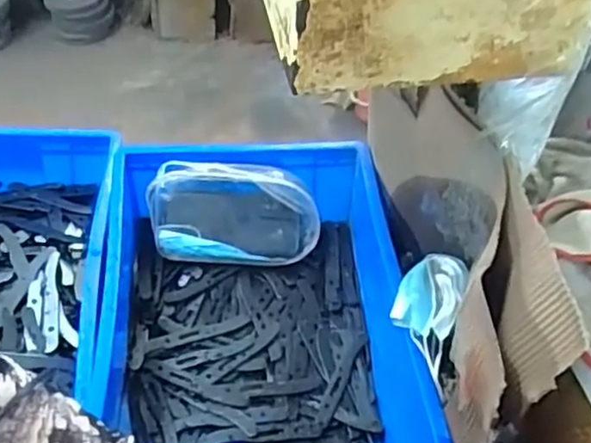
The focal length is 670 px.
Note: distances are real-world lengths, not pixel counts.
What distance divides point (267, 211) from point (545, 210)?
339mm

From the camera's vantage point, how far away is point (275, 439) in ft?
2.199

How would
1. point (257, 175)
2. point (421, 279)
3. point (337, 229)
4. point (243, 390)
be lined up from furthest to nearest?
point (337, 229) → point (257, 175) → point (243, 390) → point (421, 279)

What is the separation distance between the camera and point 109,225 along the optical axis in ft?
2.226

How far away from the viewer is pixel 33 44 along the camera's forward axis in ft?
6.787

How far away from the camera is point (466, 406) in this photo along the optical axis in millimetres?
508

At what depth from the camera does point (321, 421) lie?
691 mm

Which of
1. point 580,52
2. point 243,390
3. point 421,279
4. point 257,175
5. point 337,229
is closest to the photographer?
point 580,52

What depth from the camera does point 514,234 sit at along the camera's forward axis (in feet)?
1.670

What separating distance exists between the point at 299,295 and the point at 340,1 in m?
0.466

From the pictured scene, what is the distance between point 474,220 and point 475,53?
204mm

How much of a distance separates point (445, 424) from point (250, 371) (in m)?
0.218

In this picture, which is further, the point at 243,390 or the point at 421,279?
the point at 243,390

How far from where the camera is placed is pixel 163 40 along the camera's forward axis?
2.303 metres

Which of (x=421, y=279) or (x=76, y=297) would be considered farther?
(x=76, y=297)

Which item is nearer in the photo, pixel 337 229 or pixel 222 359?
pixel 222 359

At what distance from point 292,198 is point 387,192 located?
113mm

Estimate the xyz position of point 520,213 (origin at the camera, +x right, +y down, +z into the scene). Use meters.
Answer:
(0.161, -0.006, 0.504)

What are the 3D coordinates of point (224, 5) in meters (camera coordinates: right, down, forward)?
(-0.247, -0.731, 2.237)

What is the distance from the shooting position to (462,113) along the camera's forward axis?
584mm

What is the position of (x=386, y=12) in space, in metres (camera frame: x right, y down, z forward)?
(0.053, -0.125, 0.404)

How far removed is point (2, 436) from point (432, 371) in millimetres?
404

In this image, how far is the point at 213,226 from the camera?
2.582 feet
